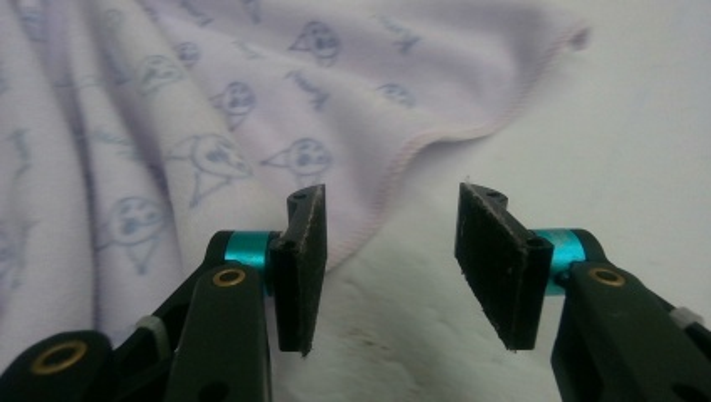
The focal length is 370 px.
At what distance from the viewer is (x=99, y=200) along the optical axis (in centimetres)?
12.6

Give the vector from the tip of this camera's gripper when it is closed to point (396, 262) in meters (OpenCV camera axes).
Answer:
(0.006, 0.016, 0.020)

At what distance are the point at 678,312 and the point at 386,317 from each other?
0.078 m

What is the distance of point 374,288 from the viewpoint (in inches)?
5.04

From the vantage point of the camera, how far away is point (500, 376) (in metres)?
0.111

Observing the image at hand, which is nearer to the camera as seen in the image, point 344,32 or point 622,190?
point 622,190

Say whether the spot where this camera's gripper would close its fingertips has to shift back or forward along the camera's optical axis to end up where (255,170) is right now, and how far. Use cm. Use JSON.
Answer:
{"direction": "forward", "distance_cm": 3.1}

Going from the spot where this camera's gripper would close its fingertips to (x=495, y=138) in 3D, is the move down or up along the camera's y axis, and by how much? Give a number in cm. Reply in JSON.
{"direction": "up", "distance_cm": 3.4}

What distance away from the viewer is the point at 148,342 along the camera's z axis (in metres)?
0.063

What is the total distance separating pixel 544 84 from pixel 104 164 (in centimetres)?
19.1

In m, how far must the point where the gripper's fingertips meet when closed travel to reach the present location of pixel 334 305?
0.036

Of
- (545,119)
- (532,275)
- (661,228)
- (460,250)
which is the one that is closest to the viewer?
(532,275)

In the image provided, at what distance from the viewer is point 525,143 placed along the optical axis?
0.156 m

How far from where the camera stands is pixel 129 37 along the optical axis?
0.528 ft

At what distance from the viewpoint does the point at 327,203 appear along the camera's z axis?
13.3 cm

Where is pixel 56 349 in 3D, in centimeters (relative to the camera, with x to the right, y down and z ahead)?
(-4.4, 2.2, 5.4)

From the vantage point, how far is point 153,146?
0.136 metres

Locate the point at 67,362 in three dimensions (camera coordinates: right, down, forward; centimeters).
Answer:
(-4.1, 2.3, 5.2)

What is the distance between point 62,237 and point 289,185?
0.074 meters

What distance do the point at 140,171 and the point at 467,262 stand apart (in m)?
0.117

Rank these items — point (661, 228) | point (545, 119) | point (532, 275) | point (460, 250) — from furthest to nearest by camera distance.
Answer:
point (545, 119) → point (661, 228) → point (460, 250) → point (532, 275)

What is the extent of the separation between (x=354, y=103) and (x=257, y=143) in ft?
0.142

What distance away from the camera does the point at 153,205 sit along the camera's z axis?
0.124 m

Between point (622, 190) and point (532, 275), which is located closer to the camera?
point (532, 275)

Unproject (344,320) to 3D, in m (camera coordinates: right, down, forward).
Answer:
(-0.004, 0.041, 0.123)

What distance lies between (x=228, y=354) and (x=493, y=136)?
141mm

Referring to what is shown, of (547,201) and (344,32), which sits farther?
(344,32)
